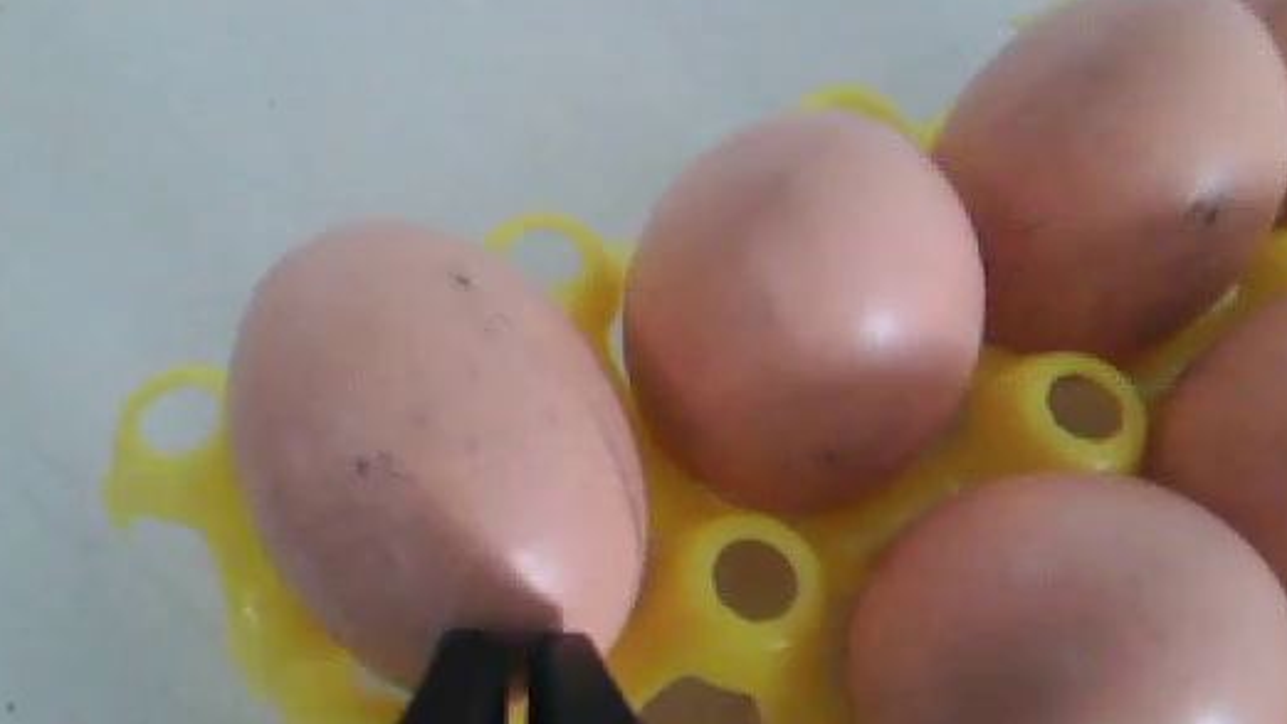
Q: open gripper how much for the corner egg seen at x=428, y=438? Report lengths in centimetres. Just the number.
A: 4.2
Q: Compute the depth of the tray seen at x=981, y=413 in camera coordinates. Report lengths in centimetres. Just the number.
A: 15.1
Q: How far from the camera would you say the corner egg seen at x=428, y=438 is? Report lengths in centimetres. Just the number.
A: 11.9
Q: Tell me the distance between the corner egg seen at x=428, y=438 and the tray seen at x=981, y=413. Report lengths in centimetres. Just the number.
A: 7.3
